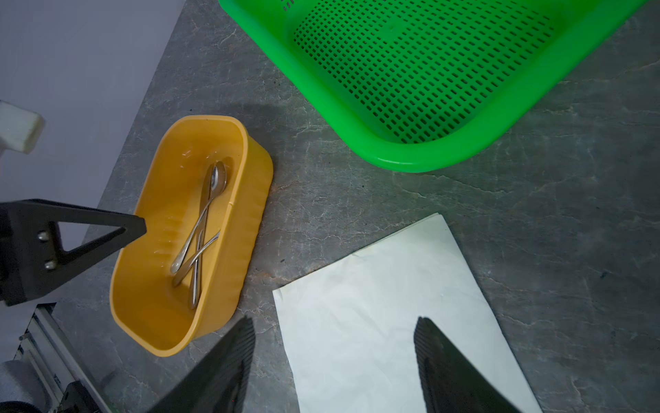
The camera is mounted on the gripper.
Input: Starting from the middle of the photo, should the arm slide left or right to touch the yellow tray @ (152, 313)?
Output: Left
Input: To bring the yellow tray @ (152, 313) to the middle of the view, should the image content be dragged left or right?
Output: Right
